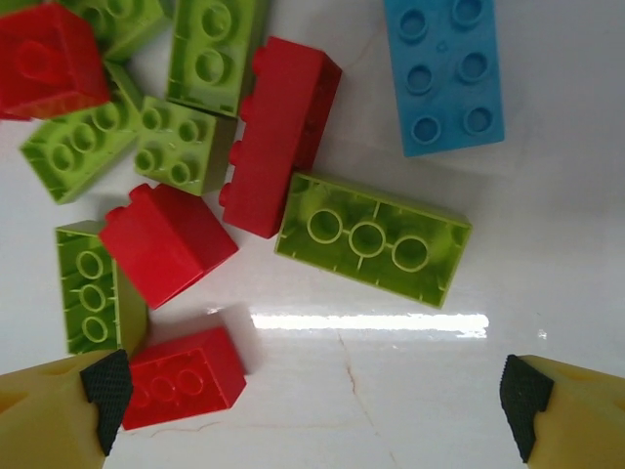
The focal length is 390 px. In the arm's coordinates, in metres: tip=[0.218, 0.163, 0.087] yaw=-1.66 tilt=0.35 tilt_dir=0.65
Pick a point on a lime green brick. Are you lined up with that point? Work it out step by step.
Lime green brick: at (400, 246)
Going straight down, the gripper lands at: (356, 279)
Gap right in the image ≈ 0.017 m
Gap up in the image ≈ 0.020 m
Image right, in the arm's axes = (cos(yaw), sin(yaw)) = (cos(-1.66), sin(-1.66)) = (-0.089, -0.996)
Image up, in the arm's axes = (-sin(yaw), cos(yaw)) = (0.996, -0.089)
Move = gap right × image right + gap up × image up = 0.017 × (-0.089, -0.996) + 0.020 × (0.996, -0.089) = (0.018, -0.019) m
Goal = tip + move = (0.218, 0.163) + (0.018, -0.019) = (0.236, 0.144) m
Length of the move = √(0.018² + (-0.019)²) = 0.026 m
Lined up (within 0.02 m)? 0.026 ≥ 0.02, so no
